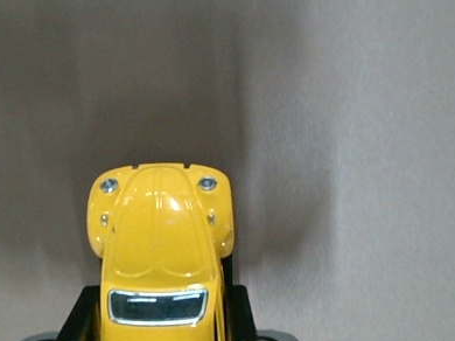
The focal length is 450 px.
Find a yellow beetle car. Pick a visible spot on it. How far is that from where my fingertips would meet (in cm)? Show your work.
Where the fingertips would meet: at (165, 306), depth ~ 16.4 cm
Yellow beetle car: at (160, 218), depth ~ 12.8 cm
Forward = object depth - fingertip depth = 12.8 - 16.4 = -3.6 cm
Right of the fingertips ~ 0.1 cm
Down from the fingertips ~ -3.8 cm
Total distance = sqrt(forward**2 + right**2 + down**2) = sqrt((-3.6)**2 + 0.1**2 + (-3.8)**2) = 5.2 cm
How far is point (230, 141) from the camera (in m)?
0.152
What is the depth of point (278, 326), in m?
0.164
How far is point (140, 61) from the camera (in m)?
0.148
